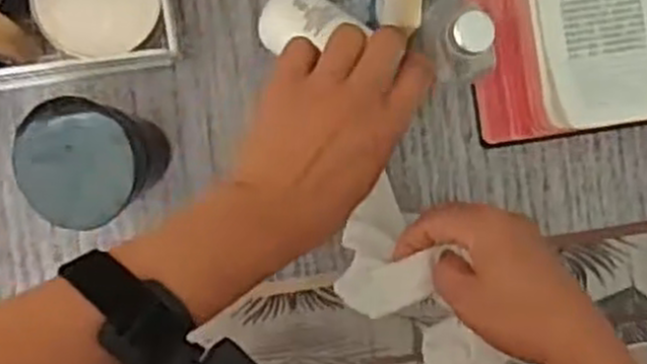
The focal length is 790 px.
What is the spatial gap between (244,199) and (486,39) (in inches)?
6.18

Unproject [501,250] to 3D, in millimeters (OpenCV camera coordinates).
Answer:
(94, 36, 408)

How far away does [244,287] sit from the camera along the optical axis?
1.303 feet

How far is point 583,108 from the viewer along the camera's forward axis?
483 millimetres

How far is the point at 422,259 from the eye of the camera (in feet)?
1.511

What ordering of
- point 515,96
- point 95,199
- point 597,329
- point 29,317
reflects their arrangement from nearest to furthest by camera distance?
point 29,317, point 597,329, point 95,199, point 515,96

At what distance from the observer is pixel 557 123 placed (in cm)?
49.4

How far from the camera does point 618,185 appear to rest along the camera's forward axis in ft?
1.773

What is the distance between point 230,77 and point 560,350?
0.278m

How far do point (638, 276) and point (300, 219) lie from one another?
273mm

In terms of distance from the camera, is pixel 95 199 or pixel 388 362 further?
pixel 388 362

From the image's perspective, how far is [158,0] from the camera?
0.500 metres

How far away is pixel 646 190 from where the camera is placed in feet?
1.773

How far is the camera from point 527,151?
0.539 metres

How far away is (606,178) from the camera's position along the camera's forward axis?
54.0 centimetres

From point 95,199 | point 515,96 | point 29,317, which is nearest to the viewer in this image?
point 29,317

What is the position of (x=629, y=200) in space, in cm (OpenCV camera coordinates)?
(21.8, 1.4, 54.0)

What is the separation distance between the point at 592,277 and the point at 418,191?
0.138 m

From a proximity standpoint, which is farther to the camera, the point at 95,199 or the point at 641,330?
the point at 641,330

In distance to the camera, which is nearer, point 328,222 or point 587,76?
point 328,222

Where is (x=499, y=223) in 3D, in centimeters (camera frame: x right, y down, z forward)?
(9.5, 2.2, 41.7)

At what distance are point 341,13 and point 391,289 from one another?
172 millimetres

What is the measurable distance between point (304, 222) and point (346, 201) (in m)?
0.026
